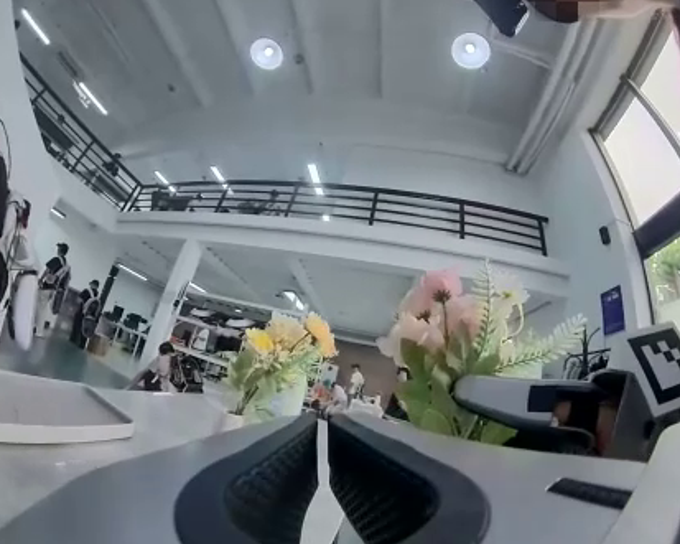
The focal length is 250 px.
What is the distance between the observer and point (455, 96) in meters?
3.966

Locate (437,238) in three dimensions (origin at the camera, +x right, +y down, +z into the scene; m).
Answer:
(1.170, -0.416, 2.923)

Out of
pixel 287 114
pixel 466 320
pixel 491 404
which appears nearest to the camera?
pixel 491 404

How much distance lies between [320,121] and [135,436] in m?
5.305

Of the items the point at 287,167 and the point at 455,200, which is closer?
the point at 455,200

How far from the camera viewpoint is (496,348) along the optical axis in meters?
0.178

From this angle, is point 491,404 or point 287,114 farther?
point 287,114

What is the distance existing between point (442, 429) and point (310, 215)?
3.616 m

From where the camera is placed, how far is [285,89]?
14.984 ft

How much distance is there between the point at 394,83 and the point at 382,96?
1.175 ft

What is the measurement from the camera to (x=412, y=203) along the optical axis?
3.536m

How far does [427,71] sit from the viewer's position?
3.716m

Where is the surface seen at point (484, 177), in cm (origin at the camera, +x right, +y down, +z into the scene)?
(243.6, -162.0, 381.8)

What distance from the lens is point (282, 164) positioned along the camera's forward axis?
206.19 inches

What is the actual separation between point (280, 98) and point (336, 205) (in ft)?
10.673

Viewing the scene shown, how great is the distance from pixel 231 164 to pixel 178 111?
1.998 metres

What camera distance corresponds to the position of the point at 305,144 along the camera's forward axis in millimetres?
4717

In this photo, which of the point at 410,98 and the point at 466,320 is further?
the point at 410,98

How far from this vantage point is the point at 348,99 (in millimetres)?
4587

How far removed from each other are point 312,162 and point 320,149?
1.306 ft

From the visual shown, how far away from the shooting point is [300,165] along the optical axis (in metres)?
5.218

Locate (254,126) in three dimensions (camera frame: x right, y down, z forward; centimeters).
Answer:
(-173.1, -306.6, 466.8)

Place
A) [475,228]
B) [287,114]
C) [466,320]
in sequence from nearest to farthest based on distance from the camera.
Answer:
[466,320]
[475,228]
[287,114]
